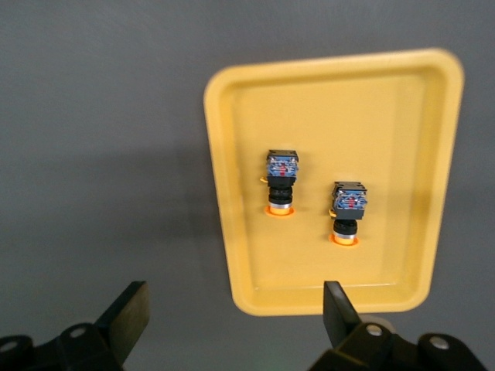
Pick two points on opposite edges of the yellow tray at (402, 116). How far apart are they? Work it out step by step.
True size ≈ 26.5 cm
Edge pixels: (217, 197), (448, 177)
Size in the image = √((448 - 217)² + (197 - 177)²) = 232 px
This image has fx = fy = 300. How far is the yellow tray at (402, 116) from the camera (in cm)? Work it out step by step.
Depth = focal length × true size / size in the image = 300 × 26.5 / 232 = 34.3 cm
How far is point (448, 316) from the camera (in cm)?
44.7
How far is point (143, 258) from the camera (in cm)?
43.7
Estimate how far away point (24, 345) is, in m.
0.097
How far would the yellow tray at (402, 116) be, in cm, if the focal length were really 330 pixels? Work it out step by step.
Depth = focal length × true size / size in the image = 330 × 26.5 / 232 = 37.7 cm
